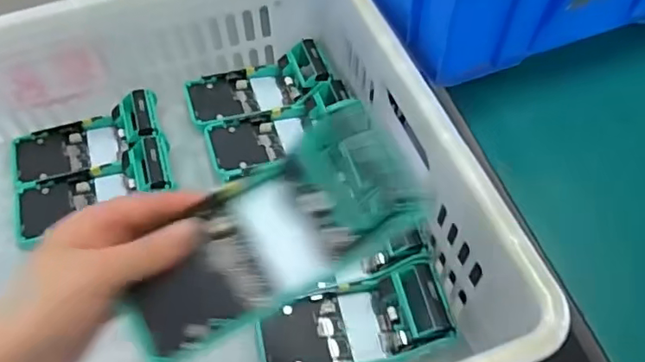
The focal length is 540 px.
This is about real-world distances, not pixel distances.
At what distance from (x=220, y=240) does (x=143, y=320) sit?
0.200 feet

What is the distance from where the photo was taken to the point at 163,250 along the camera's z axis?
30.2 centimetres

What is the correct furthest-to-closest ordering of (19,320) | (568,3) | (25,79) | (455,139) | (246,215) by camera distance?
(25,79)
(568,3)
(455,139)
(246,215)
(19,320)

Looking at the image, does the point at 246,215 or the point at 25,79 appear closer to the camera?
the point at 246,215

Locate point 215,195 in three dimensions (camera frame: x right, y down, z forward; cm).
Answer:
(-6.3, 0.9, 31.8)

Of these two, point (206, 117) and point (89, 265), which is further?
point (206, 117)

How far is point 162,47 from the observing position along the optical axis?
0.595 meters

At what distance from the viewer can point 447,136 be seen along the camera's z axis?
429mm

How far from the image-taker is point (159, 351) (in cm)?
28.8

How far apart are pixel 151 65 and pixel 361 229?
417 millimetres

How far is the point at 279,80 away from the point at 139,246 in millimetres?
412

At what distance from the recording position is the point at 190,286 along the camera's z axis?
0.306 meters

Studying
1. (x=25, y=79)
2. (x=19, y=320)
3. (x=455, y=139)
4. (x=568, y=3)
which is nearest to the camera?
(x=19, y=320)

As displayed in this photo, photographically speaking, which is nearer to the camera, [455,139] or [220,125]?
[455,139]

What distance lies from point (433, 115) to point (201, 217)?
21.5 centimetres

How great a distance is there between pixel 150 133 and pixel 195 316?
0.339m

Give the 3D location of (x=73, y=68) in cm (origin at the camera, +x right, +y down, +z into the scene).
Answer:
(-27.3, -12.3, 58.3)

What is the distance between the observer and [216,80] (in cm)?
66.4

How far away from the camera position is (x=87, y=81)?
1.973 feet

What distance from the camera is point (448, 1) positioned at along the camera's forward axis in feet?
1.495

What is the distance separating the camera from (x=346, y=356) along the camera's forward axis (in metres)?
0.491

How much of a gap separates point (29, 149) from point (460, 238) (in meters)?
0.497

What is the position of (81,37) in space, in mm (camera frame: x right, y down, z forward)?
(-251, -150, 556)
